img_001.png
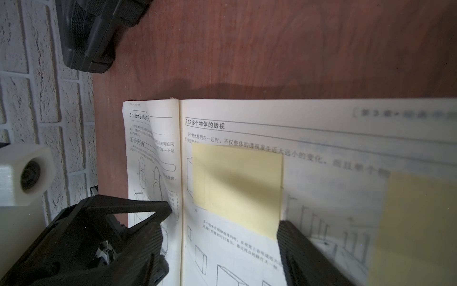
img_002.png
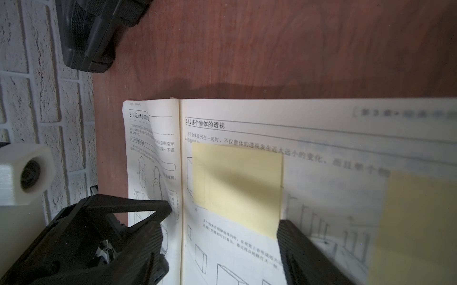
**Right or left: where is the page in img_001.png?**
Right.

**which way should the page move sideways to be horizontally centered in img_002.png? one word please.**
Left.

